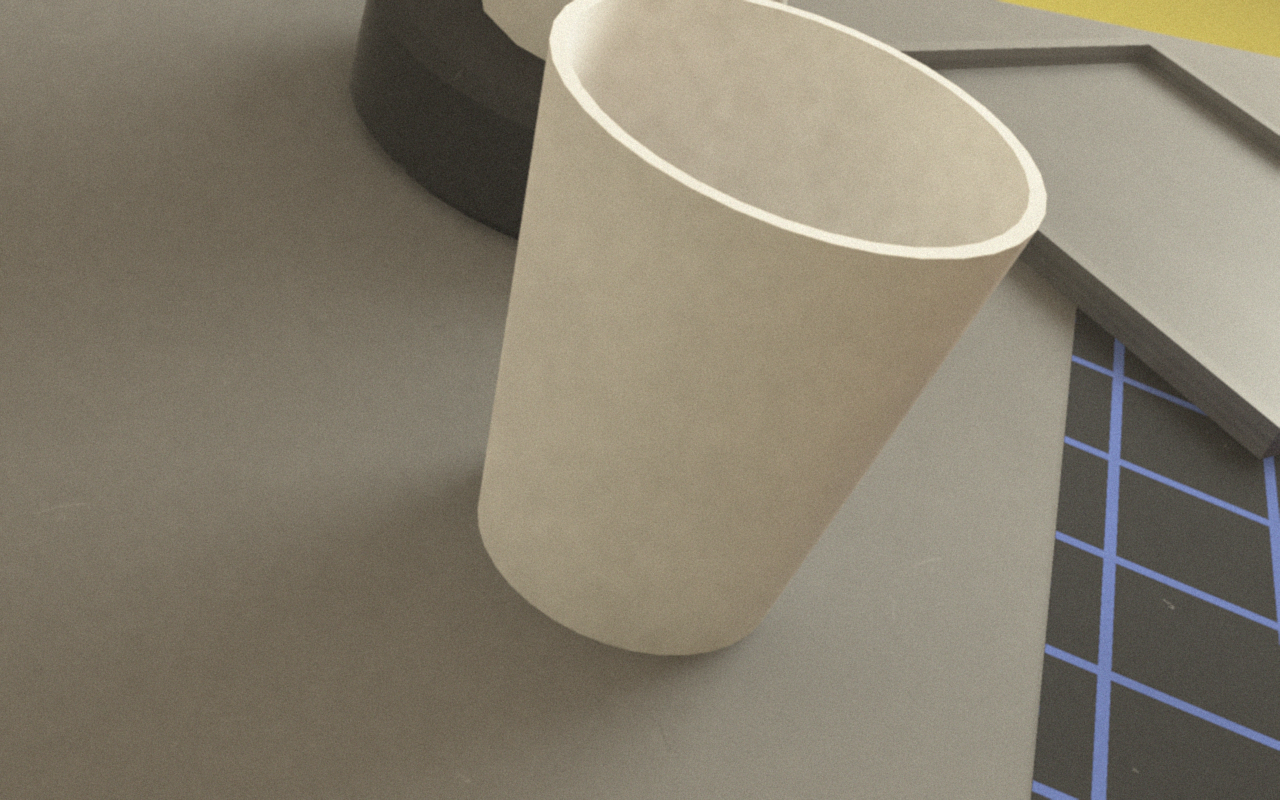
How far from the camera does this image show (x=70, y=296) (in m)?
0.359

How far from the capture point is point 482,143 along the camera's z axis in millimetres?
416

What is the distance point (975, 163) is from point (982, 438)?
11.8cm

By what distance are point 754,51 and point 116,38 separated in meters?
0.194

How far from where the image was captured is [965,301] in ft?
0.926

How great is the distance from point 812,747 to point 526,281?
0.323ft

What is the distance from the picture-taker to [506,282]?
413 millimetres

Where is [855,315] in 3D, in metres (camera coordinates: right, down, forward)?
(0.033, -0.013, 0.272)

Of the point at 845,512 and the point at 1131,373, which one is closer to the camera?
the point at 845,512

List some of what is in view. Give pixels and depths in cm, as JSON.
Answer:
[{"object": "cup", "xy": [722, 313], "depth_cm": 27.2}]

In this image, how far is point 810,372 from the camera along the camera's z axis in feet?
0.916

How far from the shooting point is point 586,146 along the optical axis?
27.3cm

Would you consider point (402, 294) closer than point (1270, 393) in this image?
Yes

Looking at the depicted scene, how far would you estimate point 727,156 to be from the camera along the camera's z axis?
1.123 feet

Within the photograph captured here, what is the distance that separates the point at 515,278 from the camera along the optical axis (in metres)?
0.310

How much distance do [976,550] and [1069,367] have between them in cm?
9.7

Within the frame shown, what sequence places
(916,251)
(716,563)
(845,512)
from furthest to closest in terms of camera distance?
1. (845,512)
2. (716,563)
3. (916,251)

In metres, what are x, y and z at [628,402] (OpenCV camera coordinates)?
(-0.002, 0.000, 0.289)
